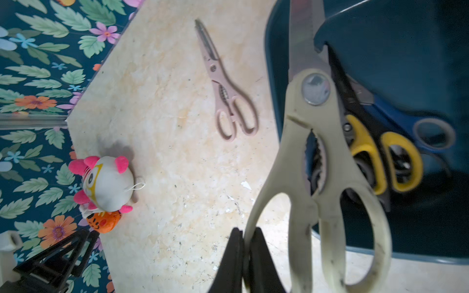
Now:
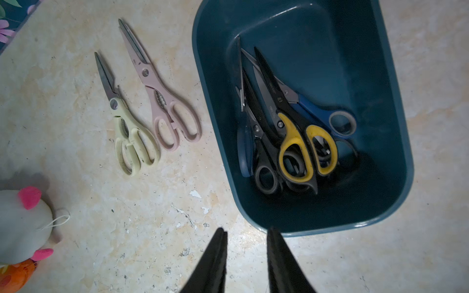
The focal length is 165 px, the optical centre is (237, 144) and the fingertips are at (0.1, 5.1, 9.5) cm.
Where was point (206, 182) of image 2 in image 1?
[257, 175]
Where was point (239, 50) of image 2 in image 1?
[309, 45]
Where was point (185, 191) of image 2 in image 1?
[237, 181]
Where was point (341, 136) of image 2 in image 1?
[430, 148]
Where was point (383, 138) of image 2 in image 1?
out of view
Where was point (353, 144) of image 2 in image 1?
[446, 161]
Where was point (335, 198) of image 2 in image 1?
[412, 221]
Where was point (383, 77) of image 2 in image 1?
out of view
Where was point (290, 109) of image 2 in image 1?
[362, 111]
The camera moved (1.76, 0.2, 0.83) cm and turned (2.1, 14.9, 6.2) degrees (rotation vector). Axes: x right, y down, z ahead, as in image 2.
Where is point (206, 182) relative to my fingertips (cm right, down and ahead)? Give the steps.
Same point in image 1: (257, 175)
Lens distortion: small
Without the rotation = (257, 175) rotated by (-2.1, -14.9, -6.2) degrees = (218, 181)
Shift in x = 218 − 206 = 12 px
Pixels from centre = 218 − 237 = -19 px
Depth = (focal length × move right − pixels from centre × move ahead) ÷ shift = (165 × 1.76 − (-19) × 0.83) ÷ 12 = (290.4 − (-15.77)) ÷ 12 = 306.17 ÷ 12 = 25.5 cm
Right of the camera ≈ -4.9 cm
Down from the camera ≈ 5.5 cm
Offset = (right, down, depth) − fingertips = (-4.9, 5.5, 25.5) − (0.1, 5.1, 9.5) = (-5.0, 0.4, 16.0) cm
Between the fingers? no
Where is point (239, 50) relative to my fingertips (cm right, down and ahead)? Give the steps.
Same point in image 1: (309, 45)
Lens distortion: small
Without the rotation = (309, 45) rotated by (-2.1, -14.9, -6.2) degrees = (252, 55)
Shift in x = 252 − 239 = 13 px
Pixels from centre = 252 − 237 = 15 px
Depth = (focal length × move right − pixels from centre × move ahead) ÷ shift = (165 × 1.76 − 15 × 0.83) ÷ 13 = (290.4 − 12.45) ÷ 13 = 277.95 ÷ 13 = 21.4 cm
Right of the camera ≈ 0.3 cm
Down from the camera ≈ -11.4 cm
Offset = (right, down, depth) − fingertips = (0.3, -11.4, 21.4) − (0.1, 5.1, 9.5) = (0.2, -16.5, 11.9) cm
Between the fingers? no
